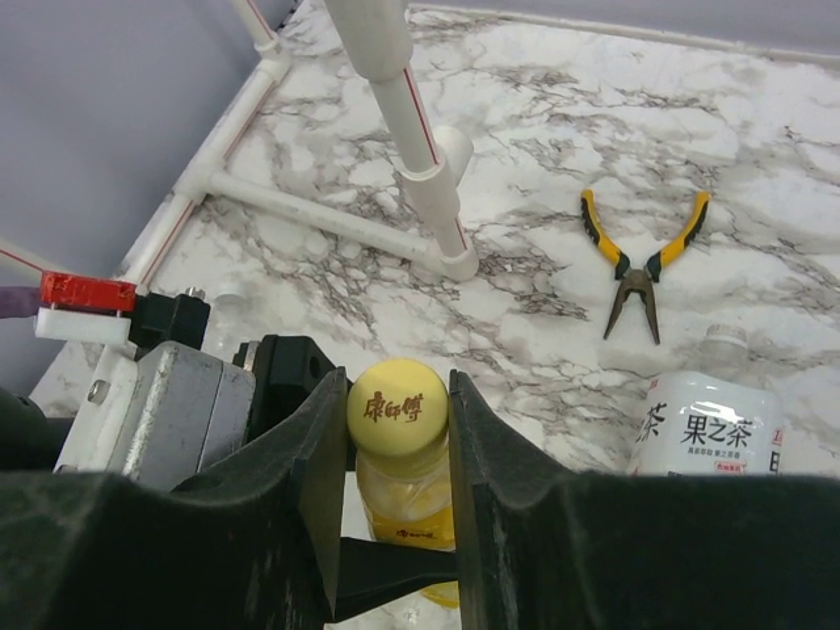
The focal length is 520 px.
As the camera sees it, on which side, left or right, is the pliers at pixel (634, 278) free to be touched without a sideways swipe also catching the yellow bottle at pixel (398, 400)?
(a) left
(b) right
(b)
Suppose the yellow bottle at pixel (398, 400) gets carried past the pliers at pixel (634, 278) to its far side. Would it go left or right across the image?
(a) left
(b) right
(b)
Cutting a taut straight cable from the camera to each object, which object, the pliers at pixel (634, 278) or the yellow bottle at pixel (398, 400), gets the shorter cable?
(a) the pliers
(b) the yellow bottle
(b)
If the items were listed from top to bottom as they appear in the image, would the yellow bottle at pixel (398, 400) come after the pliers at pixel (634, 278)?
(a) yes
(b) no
(a)
